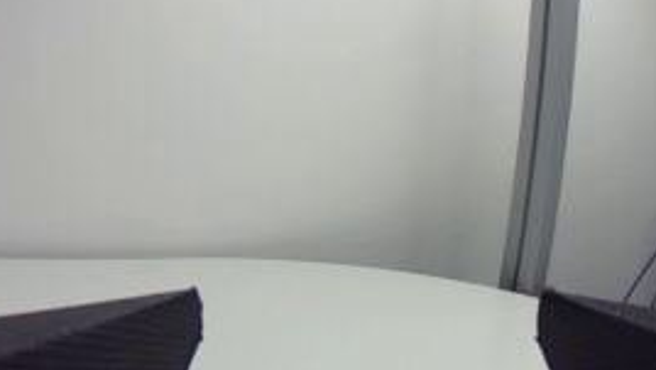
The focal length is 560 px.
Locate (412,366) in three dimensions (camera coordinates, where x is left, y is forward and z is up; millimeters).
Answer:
(-79, 515, -176)

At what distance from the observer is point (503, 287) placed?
0.767m

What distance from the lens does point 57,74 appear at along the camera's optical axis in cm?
69.8

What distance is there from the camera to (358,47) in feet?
2.761

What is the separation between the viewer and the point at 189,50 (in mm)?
756

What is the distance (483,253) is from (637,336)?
3.190 ft

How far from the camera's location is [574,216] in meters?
1.047

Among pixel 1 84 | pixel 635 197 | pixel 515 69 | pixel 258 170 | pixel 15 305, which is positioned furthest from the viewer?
pixel 635 197

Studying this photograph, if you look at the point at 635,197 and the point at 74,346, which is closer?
the point at 74,346

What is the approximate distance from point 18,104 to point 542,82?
0.716 metres

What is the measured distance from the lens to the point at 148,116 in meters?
0.754

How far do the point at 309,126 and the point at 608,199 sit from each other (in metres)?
0.674

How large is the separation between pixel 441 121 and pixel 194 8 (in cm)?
44.1

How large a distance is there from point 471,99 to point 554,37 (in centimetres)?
26.7

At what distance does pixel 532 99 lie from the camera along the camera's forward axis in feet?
2.314

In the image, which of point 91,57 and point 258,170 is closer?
point 91,57

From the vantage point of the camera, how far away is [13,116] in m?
0.686

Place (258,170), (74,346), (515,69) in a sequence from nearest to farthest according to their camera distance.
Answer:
1. (74,346)
2. (258,170)
3. (515,69)

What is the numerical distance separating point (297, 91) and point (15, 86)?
415 millimetres

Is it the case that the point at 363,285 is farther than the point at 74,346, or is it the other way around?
the point at 363,285

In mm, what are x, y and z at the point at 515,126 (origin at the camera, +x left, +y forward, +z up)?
(-340, 972, 106)

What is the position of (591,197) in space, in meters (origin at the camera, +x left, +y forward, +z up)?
(-0.539, 1.056, -0.029)

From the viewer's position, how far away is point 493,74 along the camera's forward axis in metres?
0.936
